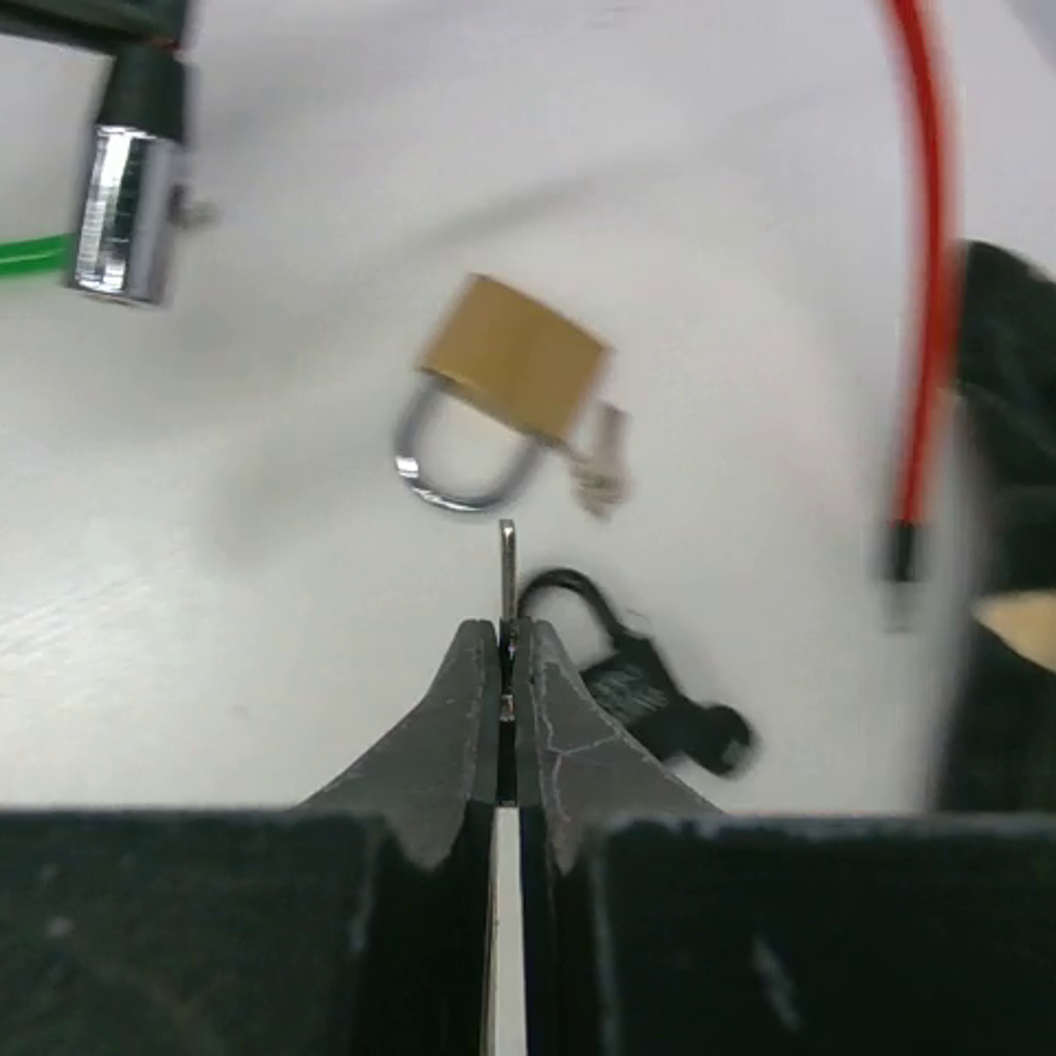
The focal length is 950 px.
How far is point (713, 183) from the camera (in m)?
0.461
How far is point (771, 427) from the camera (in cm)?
43.1
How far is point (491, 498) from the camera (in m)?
0.385
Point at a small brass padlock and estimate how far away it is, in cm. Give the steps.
Position in the image: (515, 361)
Endpoints: (441, 505), (541, 305)
Size in pixels = sqrt((541 - 441)**2 + (505 - 305)**2) = 224 px
Actual size ~ 9.6 cm
Distance = focal length * actual size / size in pixels = 950 * 9.6 / 224 = 40.7 cm
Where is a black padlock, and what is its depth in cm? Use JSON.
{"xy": [685, 727], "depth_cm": 35.6}
